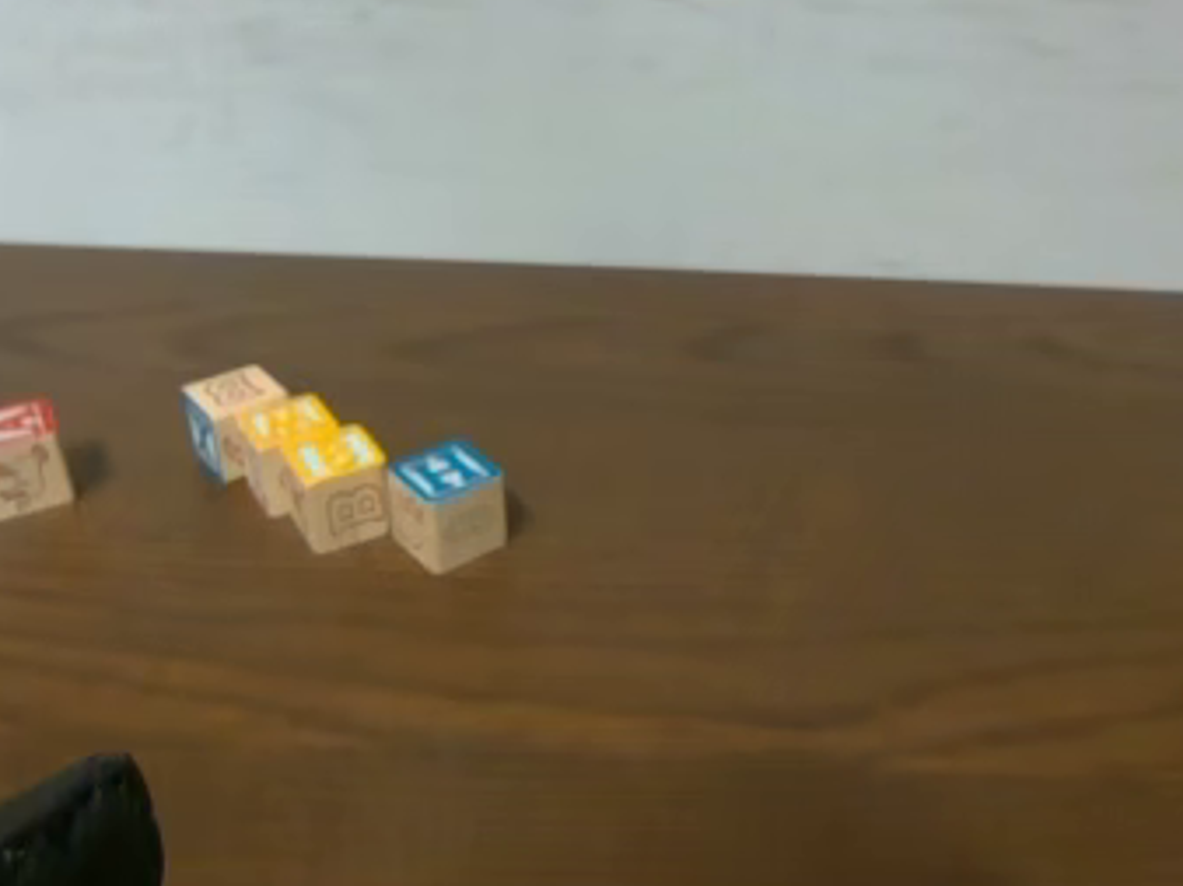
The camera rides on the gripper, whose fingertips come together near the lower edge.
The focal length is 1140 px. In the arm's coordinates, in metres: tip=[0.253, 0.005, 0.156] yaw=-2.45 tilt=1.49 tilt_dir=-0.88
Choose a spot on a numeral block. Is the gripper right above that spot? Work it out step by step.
Numeral block: pixel (449, 492)
Spot straight below the gripper: below the image
Error right in the image ≈ -0.080 m
Error up in the image ≈ 0.250 m
Image right, in the arm's axes = (cos(yaw), sin(yaw)) = (cos(-2.45), sin(-2.45)) = (-0.770, -0.638)
Image up, in the arm's axes = (-sin(yaw), cos(yaw)) = (0.638, -0.770)
Move = error right × image right + error up × image up = -0.080 × (-0.770, -0.638) + 0.250 × (0.638, -0.770) = (0.221, -0.141) m
New position = tip + move = (0.253, 0.005) + (0.221, -0.141) = (0.474, -0.136) m
Distance to move = √(0.221² + (-0.141)²) = 0.262 m
Lined up (within 0.02 m)? 0.262 ≥ 0.02, so no
